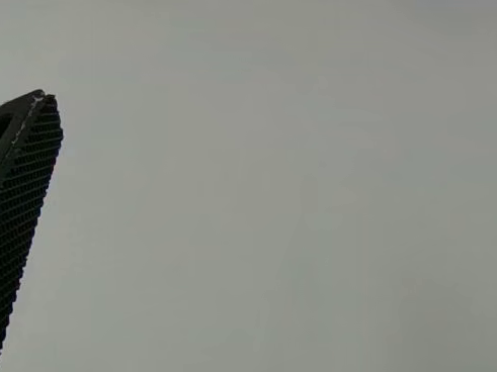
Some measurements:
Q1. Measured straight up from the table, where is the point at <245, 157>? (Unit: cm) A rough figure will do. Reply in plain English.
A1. Its height is 0 cm.

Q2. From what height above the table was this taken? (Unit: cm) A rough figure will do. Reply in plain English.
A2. It's 21 cm up.

